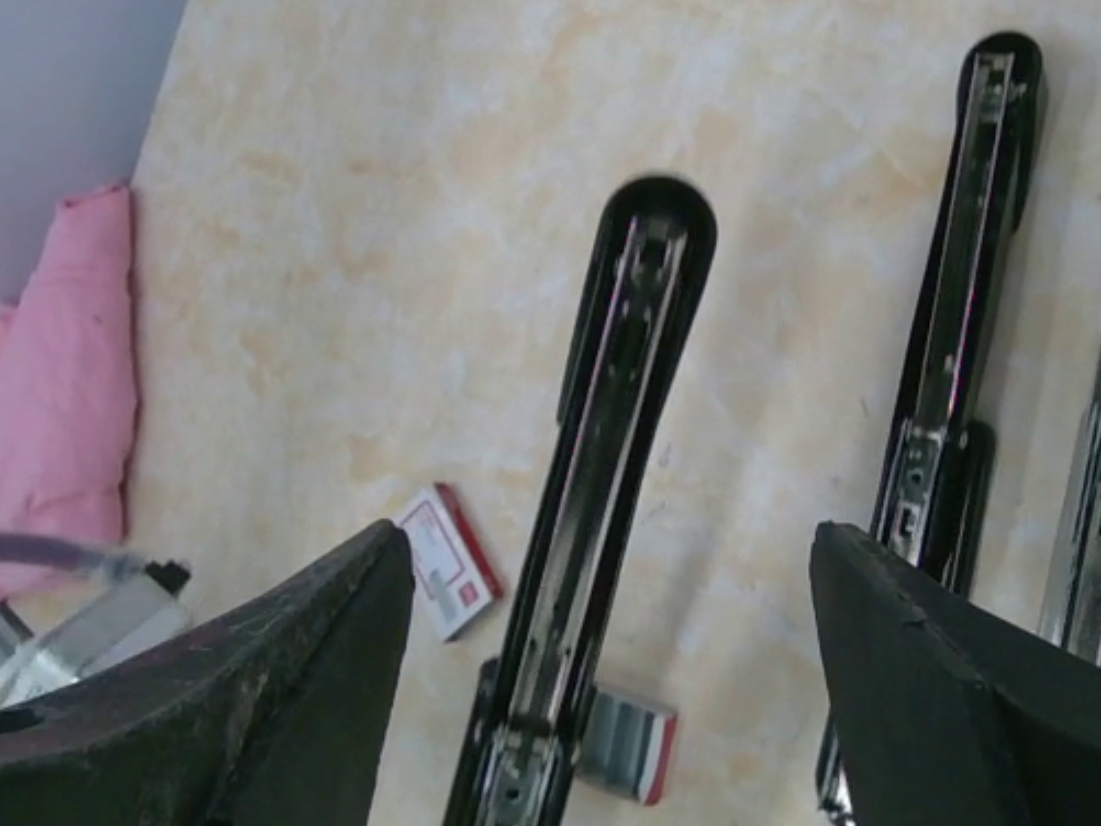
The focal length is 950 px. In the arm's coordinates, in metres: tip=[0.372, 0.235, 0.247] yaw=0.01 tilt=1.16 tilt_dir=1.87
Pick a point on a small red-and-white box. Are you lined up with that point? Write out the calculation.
Small red-and-white box: pixel (458, 585)
Where the gripper would land if lowered vertically: (969, 576)
Offset right in the image ≈ -0.237 m
Offset up in the image ≈ -0.003 m
Image right, in the arm's axes = (cos(yaw), sin(yaw)) = (cos(0.01), sin(0.01)) = (1.000, 0.010)
Image up, in the arm's axes = (-sin(yaw), cos(yaw)) = (-0.010, 1.000)
Move = offset right * image right + offset up * image up = -0.237 * (1.000, 0.010) + (-0.003) * (-0.010, 1.000) = (-0.237, -0.005) m
Goal = tip + move = (0.372, 0.235) + (-0.237, -0.005) = (0.135, 0.230) m
Length of the move = sqrt((-0.237)^2 + (-0.005)^2) = 0.237 m
Lined up (within 0.02 m)? 0.237 >= 0.02, so no
